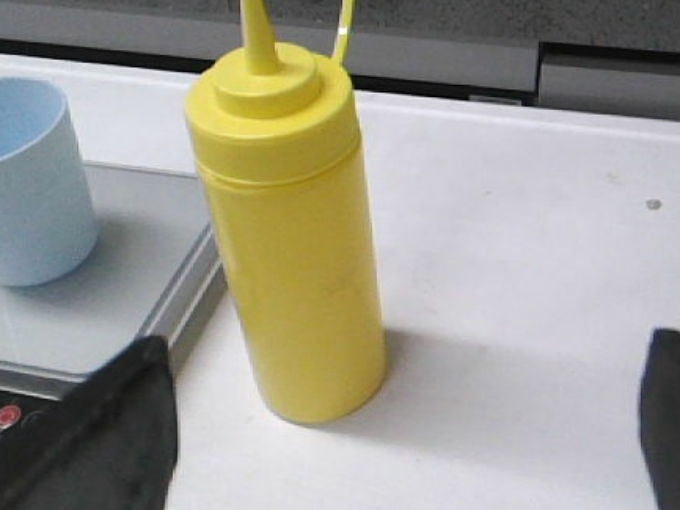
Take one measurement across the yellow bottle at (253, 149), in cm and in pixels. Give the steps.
True span ≈ 5.9 cm
Edge pixels: (195, 151), (359, 146)
Span in the image = sqrt((359 - 195)^2 + (151 - 146)^2) = 164 px
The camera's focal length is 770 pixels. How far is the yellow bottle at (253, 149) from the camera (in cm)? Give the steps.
Depth = focal length * true span / span in the image = 770 * 5.9 / 164 = 27.7 cm
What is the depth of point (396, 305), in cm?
41.3
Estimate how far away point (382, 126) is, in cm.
54.5
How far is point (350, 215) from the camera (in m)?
0.299
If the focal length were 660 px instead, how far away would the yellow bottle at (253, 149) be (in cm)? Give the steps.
Depth = focal length * true span / span in the image = 660 * 5.9 / 164 = 23.7 cm
